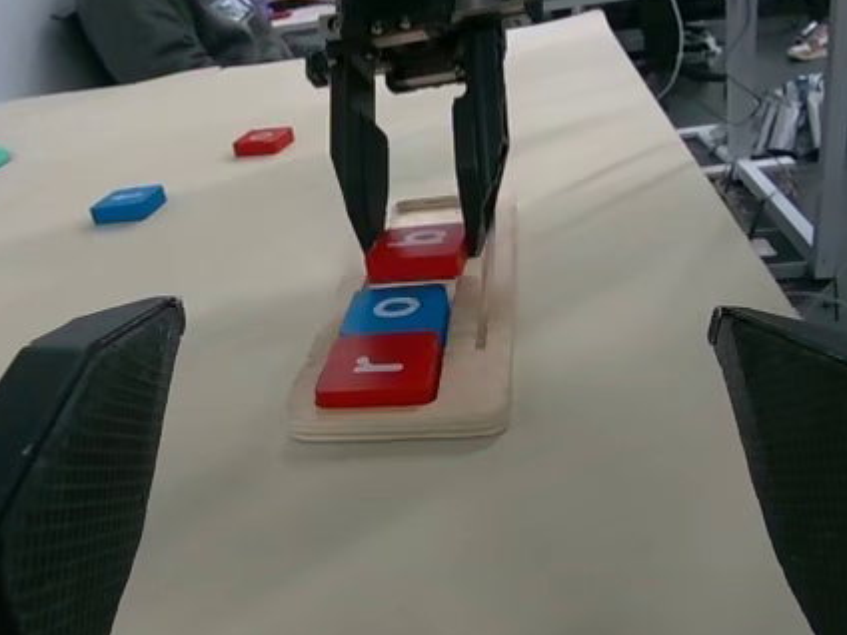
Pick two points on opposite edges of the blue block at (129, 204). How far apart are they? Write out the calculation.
True size ≈ 3.7 cm
Endpoints: (90, 210), (165, 199)
Apparent size = √((165 - 90)² + (210 - 199)²) = 76 px
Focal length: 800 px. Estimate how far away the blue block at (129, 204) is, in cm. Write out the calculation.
Depth = focal length × true size / apparent size = 800 × 3.7 / 76 = 38.9 cm
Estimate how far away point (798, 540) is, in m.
0.08
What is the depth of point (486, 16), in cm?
23.3
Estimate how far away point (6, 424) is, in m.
0.07
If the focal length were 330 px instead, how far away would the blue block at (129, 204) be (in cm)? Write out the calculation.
Depth = focal length × true size / apparent size = 330 × 3.7 / 76 = 16.1 cm
